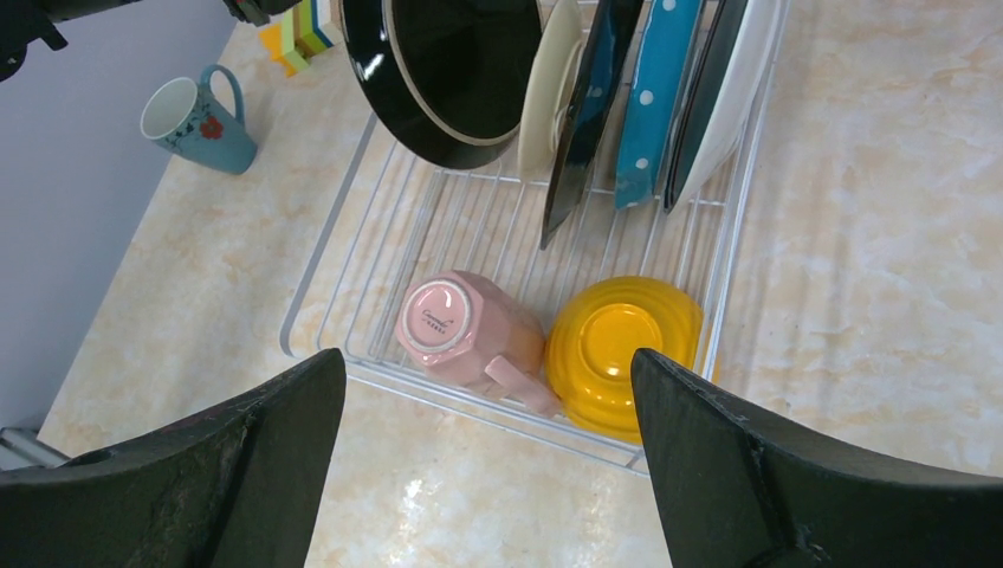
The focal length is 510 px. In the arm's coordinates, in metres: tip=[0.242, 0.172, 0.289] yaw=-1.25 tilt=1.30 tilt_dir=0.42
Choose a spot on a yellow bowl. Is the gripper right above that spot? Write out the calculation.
Yellow bowl: at (632, 312)
Spot straight below the gripper: (620, 450)
Error right in the picture ≈ 0.026 m
Error up in the picture ≈ 0.080 m
Picture right, in the arm's axes = (cos(yaw), sin(yaw)) = (cos(-1.25), sin(-1.25)) = (0.315, -0.949)
Picture up, in the arm's axes = (-sin(yaw), cos(yaw)) = (0.949, 0.315)
Move = error right * picture right + error up * picture up = 0.026 * (0.315, -0.949) + 0.080 * (0.949, 0.315) = (0.084, 0.001) m
Target = tip + move = (0.242, 0.172) + (0.084, 0.001) = (0.326, 0.173) m
Distance to move = sqrt(0.084^2 + 0.001^2) = 0.084 m
Lined up (within 0.02 m)? 0.084 >= 0.02, so no
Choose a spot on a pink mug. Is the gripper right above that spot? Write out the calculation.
Pink mug: at (468, 331)
Spot straight below the gripper: (620, 450)
Error right in the picture ≈ -0.068 m
Error up in the picture ≈ 0.059 m
Picture right, in the arm's axes = (cos(yaw), sin(yaw)) = (cos(-1.25), sin(-1.25)) = (0.315, -0.949)
Picture up, in the arm's axes = (-sin(yaw), cos(yaw)) = (0.949, 0.315)
Move = error right * picture right + error up * picture up = -0.068 * (0.315, -0.949) + 0.059 * (0.949, 0.315) = (0.035, 0.083) m
Target = tip + move = (0.242, 0.172) + (0.035, 0.083) = (0.277, 0.255) m
Distance to move = sqrt(0.035^2 + 0.083^2) = 0.090 m
Lined up (within 0.02 m)? 0.090 >= 0.02, so no
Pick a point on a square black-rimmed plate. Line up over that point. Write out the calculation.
Square black-rimmed plate: at (594, 113)
Spot straight below the gripper: (620, 450)
Error right in the picture ≈ 0.029 m, ignoring height (the point only appears left of the landing spot because of the viewpoint)
Error up in the picture ≈ 0.140 m
Picture right, in the arm's axes = (cos(yaw), sin(yaw)) = (cos(-1.25), sin(-1.25)) = (0.315, -0.949)
Picture up, in the arm's axes = (-sin(yaw), cos(yaw)) = (0.949, 0.315)
Move = error right * picture right + error up * picture up = 0.029 * (0.315, -0.949) + 0.140 * (0.949, 0.315) = (0.142, 0.017) m
Target = tip + move = (0.242, 0.172) + (0.142, 0.017) = (0.384, 0.189) m
Distance to move = sqrt(0.142^2 + 0.017^2) = 0.143 m
Lined up already (within 0.02 m)? 0.143 >= 0.02, so no
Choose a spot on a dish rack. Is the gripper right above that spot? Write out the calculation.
Dish rack: at (426, 219)
Spot straight below the gripper: (620, 450)
Error right in the picture ≈ -0.173 m
Error up in the picture ≈ 0.231 m
Picture right, in the arm's axes = (cos(yaw), sin(yaw)) = (cos(-1.25), sin(-1.25)) = (0.315, -0.949)
Picture up, in the arm's axes = (-sin(yaw), cos(yaw)) = (0.949, 0.315)
Move = error right * picture right + error up * picture up = -0.173 * (0.315, -0.949) + 0.231 * (0.949, 0.315) = (0.165, 0.237) m
Target = tip + move = (0.242, 0.172) + (0.165, 0.237) = (0.407, 0.409) m
Distance to move = sqrt(0.165^2 + 0.237^2) = 0.289 m
Lined up (within 0.02 m)? 0.289 >= 0.02, so no
